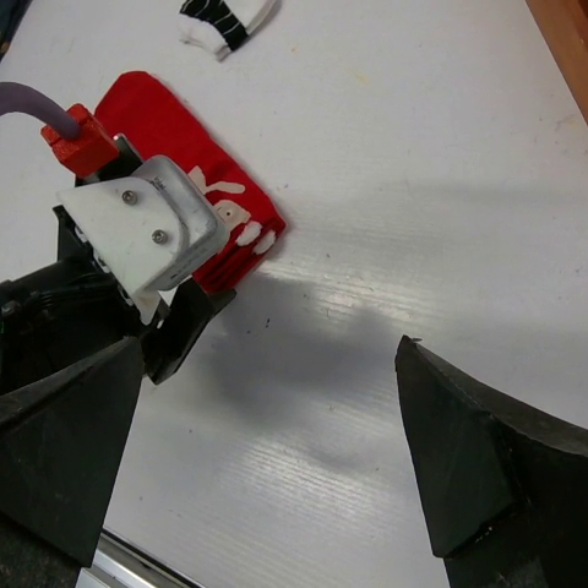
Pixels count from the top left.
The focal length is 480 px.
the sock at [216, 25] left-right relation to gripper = Left.
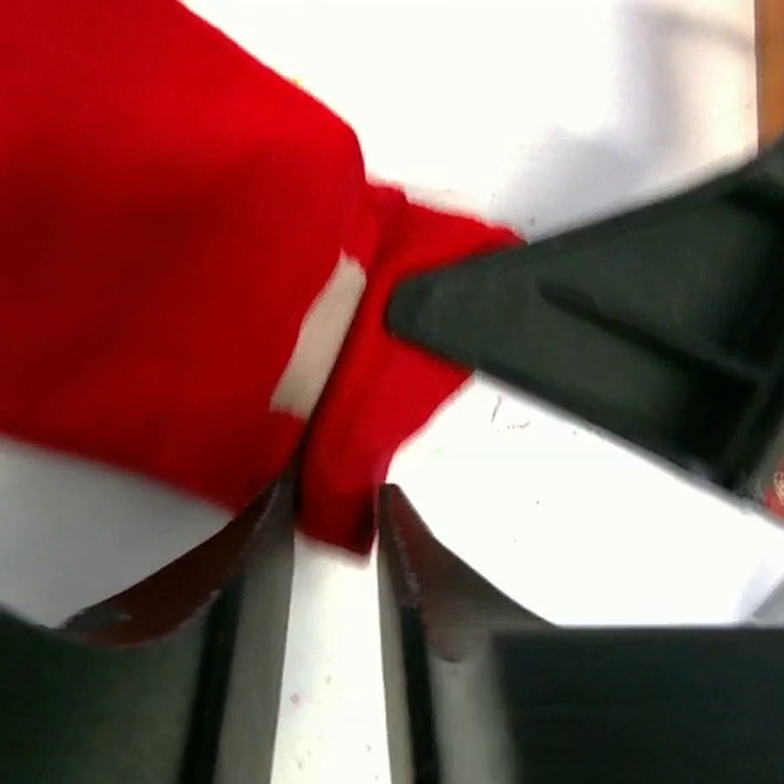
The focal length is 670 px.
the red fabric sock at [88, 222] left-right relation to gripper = Left.
